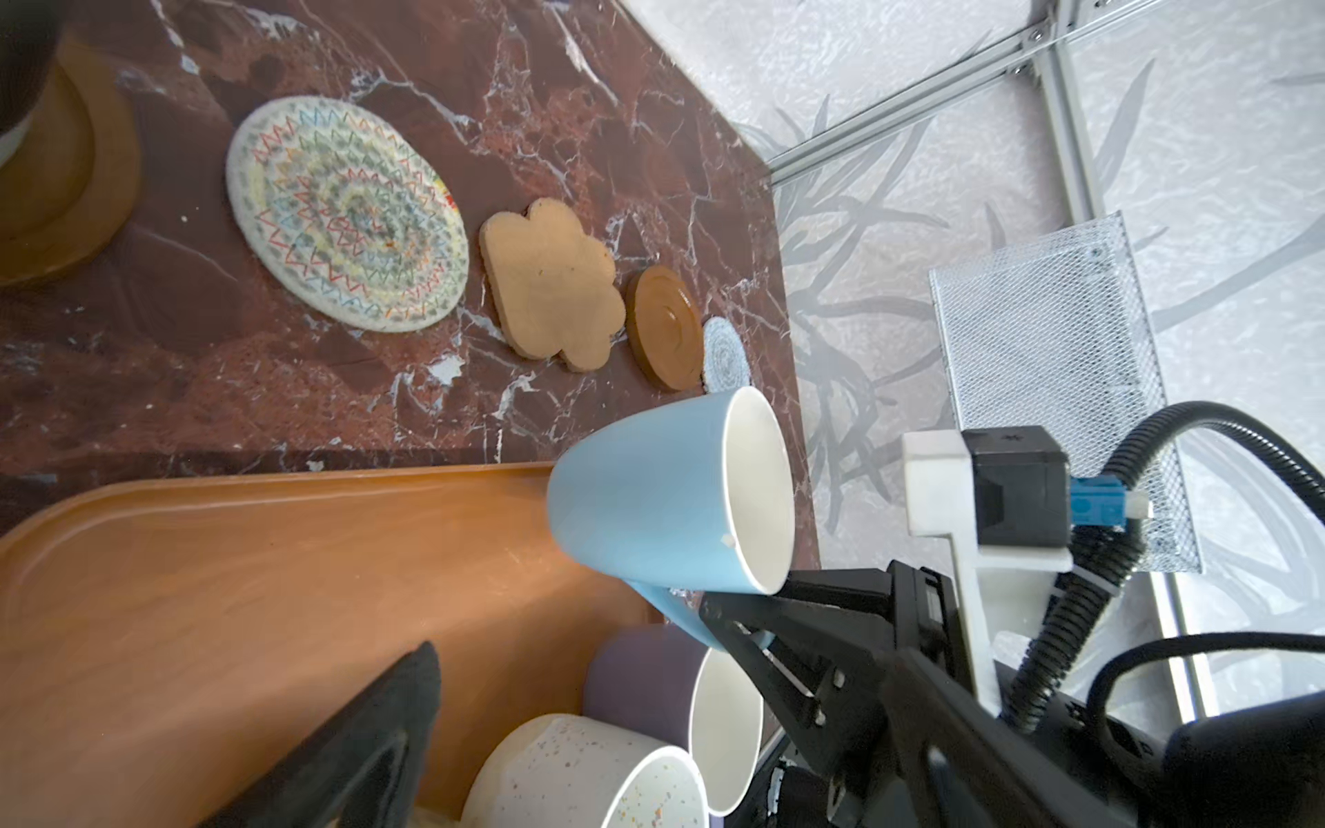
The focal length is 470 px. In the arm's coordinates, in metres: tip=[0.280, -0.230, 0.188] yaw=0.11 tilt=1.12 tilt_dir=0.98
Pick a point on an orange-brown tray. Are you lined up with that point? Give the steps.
Orange-brown tray: pixel (204, 608)
Spot straight below the gripper: (315, 623)
Gap right in the image: about -0.036 m
Gap up in the image: about 0.008 m
Image right, in the arm's axes = (cos(yaw), sin(yaw)) = (cos(0.11), sin(0.11)) = (0.994, 0.110)
Image up, in the arm's axes = (-sin(yaw), cos(yaw)) = (-0.110, 0.994)
Move = gap right * image right + gap up * image up = -0.036 * (0.994, 0.110) + 0.008 * (-0.110, 0.994) = (-0.037, 0.004) m
Target = tip + move = (0.280, -0.230) + (-0.037, 0.004) = (0.243, -0.226) m
Distance to move = sqrt((-0.037)^2 + 0.004^2) = 0.037 m
Lined up (within 0.02 m)? 0.037 >= 0.02, so no
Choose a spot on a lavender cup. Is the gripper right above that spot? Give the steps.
Lavender cup: pixel (669, 688)
Spot straight below the gripper: (315, 623)
Gap right in the image: about 0.151 m
Gap up in the image: about -0.041 m
Image right, in the arm's axes = (cos(yaw), sin(yaw)) = (cos(0.11), sin(0.11)) = (0.994, 0.110)
Image up, in the arm's axes = (-sin(yaw), cos(yaw)) = (-0.110, 0.994)
Move = gap right * image right + gap up * image up = 0.151 * (0.994, 0.110) + (-0.041) * (-0.110, 0.994) = (0.155, -0.024) m
Target = tip + move = (0.280, -0.230) + (0.155, -0.024) = (0.435, -0.254) m
Distance to move = sqrt(0.155^2 + (-0.024)^2) = 0.157 m
Lined up (within 0.02 m)? 0.157 >= 0.02, so no
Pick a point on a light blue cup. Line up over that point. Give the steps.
Light blue cup: pixel (669, 493)
Spot straight below the gripper: (315, 623)
Gap right in the image: about 0.064 m
Gap up in the image: about 0.045 m
Image right, in the arm's axes = (cos(yaw), sin(yaw)) = (cos(0.11), sin(0.11)) = (0.994, 0.110)
Image up, in the arm's axes = (-sin(yaw), cos(yaw)) = (-0.110, 0.994)
Move = gap right * image right + gap up * image up = 0.064 * (0.994, 0.110) + 0.045 * (-0.110, 0.994) = (0.059, 0.052) m
Target = tip + move = (0.280, -0.230) + (0.059, 0.052) = (0.339, -0.178) m
Distance to move = sqrt(0.059^2 + 0.052^2) = 0.079 m
Lined up before moving (within 0.02 m)? 0.079 >= 0.02, so no
